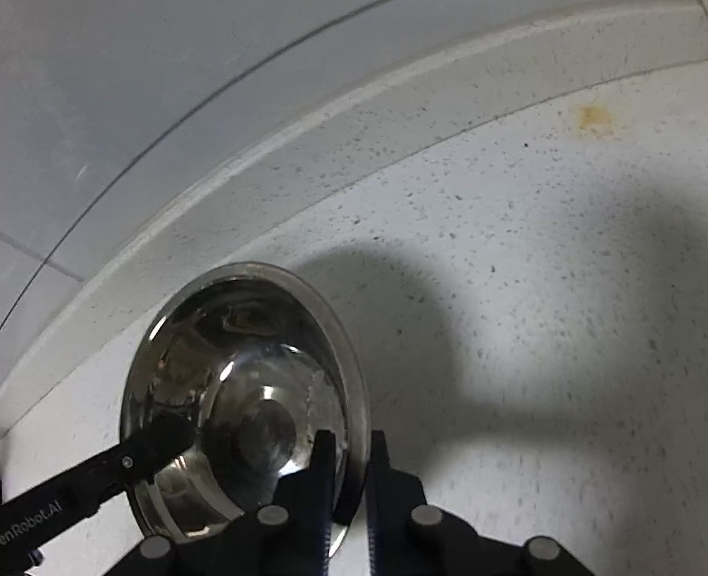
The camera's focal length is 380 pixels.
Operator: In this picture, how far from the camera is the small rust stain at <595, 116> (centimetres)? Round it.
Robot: 17 centimeters.
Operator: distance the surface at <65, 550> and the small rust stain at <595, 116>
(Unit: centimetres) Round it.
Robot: 52 centimeters.
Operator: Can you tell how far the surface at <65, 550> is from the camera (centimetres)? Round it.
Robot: 21 centimeters.
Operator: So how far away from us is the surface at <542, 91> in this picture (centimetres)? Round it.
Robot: 18 centimeters.
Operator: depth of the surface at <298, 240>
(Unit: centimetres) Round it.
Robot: 22 centimeters.
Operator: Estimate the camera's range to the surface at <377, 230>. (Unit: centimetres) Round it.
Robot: 20 centimeters.
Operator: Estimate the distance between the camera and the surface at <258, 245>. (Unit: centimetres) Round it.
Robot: 23 centimeters.
